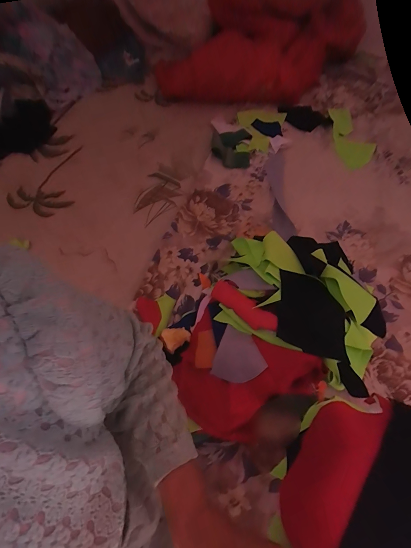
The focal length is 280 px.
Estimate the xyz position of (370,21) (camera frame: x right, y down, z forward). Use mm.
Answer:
(586, -897, 980)

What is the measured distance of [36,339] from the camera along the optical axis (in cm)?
15.3

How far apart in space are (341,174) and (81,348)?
871 mm

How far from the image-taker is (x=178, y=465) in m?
0.253

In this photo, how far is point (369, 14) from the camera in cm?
95.8

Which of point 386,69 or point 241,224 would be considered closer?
point 241,224

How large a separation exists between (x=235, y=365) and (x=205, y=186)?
484 millimetres

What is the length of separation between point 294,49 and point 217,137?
40.5cm

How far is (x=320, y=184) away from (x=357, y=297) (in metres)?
0.398

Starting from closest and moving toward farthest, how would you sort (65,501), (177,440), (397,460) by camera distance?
(65,501), (177,440), (397,460)

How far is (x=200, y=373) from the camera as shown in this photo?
0.511 metres

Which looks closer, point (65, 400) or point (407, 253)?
point (65, 400)

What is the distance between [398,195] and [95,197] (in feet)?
2.774

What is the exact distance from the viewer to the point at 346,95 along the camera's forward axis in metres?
0.975

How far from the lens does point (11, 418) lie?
15.7cm

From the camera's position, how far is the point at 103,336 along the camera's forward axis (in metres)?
0.233

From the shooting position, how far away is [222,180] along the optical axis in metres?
0.769

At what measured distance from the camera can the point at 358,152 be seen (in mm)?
850

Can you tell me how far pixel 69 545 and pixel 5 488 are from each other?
0.283ft

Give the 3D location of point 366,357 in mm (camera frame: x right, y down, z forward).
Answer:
(312, 162, 534)

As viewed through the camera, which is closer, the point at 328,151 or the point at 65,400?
the point at 65,400

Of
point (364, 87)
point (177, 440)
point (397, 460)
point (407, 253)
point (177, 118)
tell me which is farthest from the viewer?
point (364, 87)

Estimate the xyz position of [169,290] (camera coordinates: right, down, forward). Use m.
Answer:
(-0.084, 0.039, 0.642)
